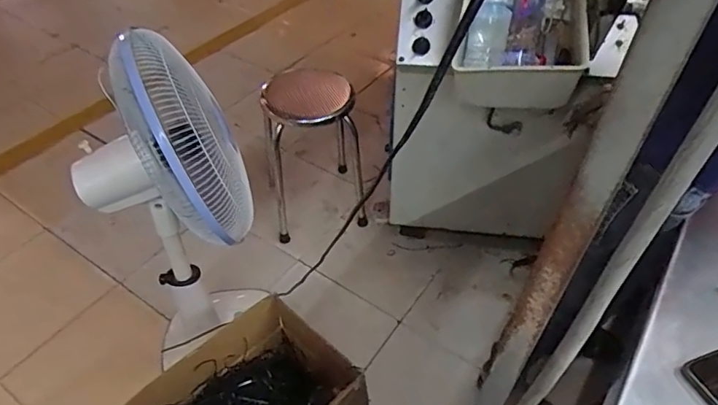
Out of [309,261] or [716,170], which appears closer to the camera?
[716,170]

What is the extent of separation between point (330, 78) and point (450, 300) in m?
0.841

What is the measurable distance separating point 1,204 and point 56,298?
611 mm

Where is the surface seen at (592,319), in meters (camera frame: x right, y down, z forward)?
(0.197, 0.099, 0.438)

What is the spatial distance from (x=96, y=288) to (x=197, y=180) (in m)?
0.995

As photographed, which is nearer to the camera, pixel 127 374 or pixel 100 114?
pixel 127 374

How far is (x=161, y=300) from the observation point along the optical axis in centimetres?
161.4

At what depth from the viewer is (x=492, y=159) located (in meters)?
1.469

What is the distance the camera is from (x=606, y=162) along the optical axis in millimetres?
333

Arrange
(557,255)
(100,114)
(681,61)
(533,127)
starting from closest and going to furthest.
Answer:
(681,61)
(557,255)
(533,127)
(100,114)

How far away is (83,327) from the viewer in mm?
1561

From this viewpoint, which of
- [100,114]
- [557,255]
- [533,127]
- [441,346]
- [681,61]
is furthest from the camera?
[100,114]

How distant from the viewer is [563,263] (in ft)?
1.345

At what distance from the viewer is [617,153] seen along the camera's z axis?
0.325 meters

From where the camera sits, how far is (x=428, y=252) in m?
1.800

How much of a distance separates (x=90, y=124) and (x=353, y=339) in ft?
4.966

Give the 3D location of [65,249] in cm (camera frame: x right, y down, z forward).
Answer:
(-101.0, 16.3, 179.4)

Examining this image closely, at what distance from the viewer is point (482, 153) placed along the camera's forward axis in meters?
1.447

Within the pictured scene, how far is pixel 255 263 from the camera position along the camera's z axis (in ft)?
5.745

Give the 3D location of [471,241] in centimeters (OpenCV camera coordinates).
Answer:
(38.0, 13.4, 176.4)

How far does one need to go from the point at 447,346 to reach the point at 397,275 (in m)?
0.279

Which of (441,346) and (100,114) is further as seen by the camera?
(100,114)

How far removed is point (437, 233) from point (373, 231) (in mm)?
222
